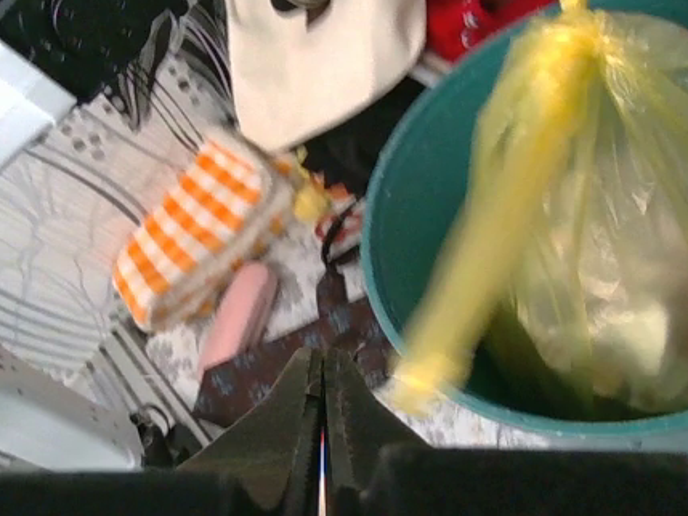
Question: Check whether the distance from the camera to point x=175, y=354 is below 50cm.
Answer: Nope.

